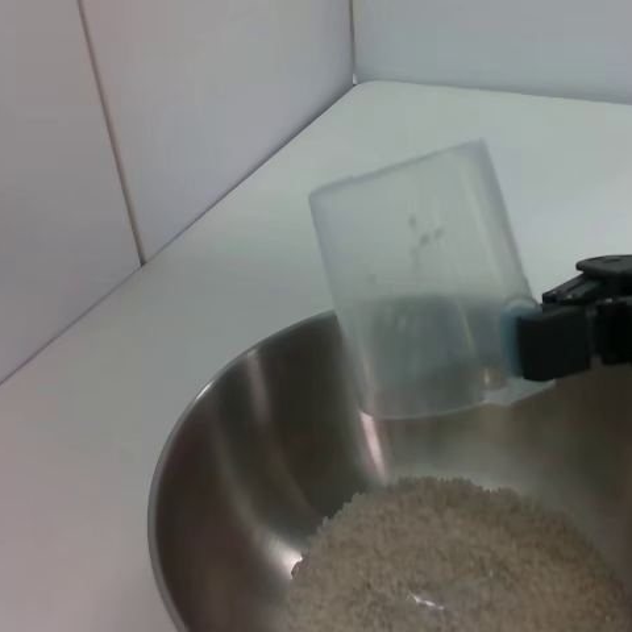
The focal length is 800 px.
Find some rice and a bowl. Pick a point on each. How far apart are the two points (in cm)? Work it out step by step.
Rice: pixel (421, 553), depth ≈ 36.4 cm
Bowl: pixel (630, 450), depth ≈ 35.2 cm
Gap across the image ≈ 10.2 cm
Depth gap = 36.4 − 35.2 = 1.2 cm
Straight-line distance = √(gap across the image² + depth gap²) = √(10.2² + 1.2²) = 10.3 cm
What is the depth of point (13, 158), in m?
0.458
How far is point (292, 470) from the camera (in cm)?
36.9
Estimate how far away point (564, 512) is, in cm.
37.1
